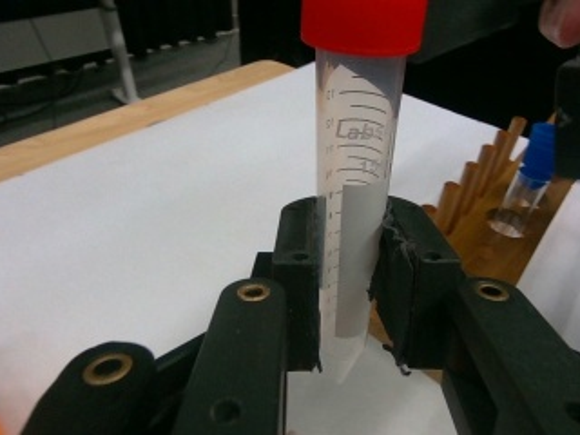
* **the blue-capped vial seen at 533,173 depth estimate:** 17.1cm.
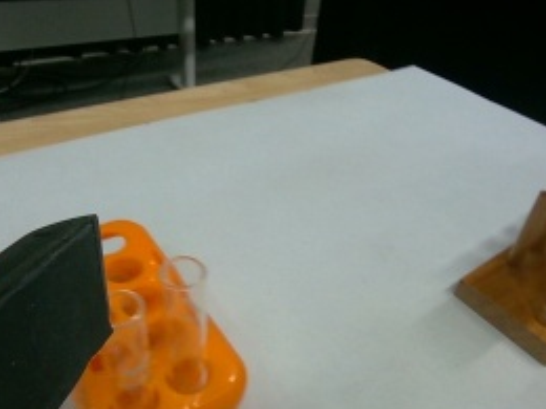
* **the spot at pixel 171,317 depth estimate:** 15.8cm.
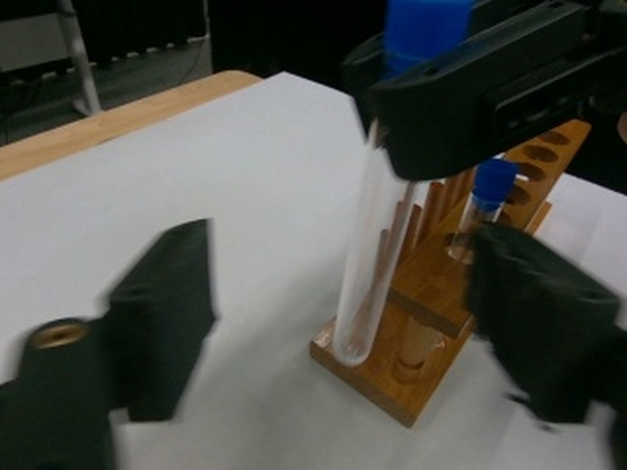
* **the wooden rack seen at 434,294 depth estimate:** 17.6cm.
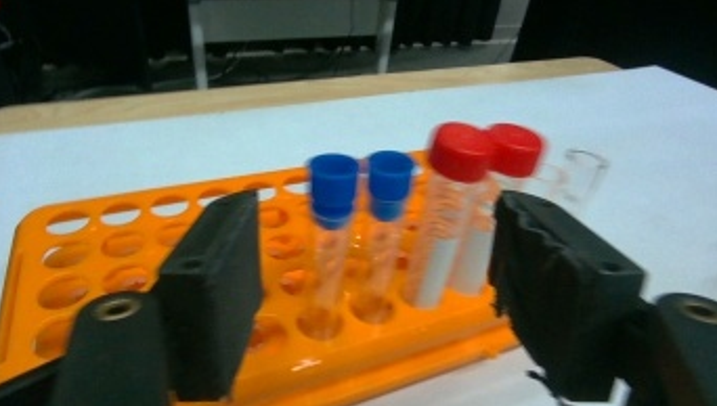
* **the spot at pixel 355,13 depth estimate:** 184.6cm.
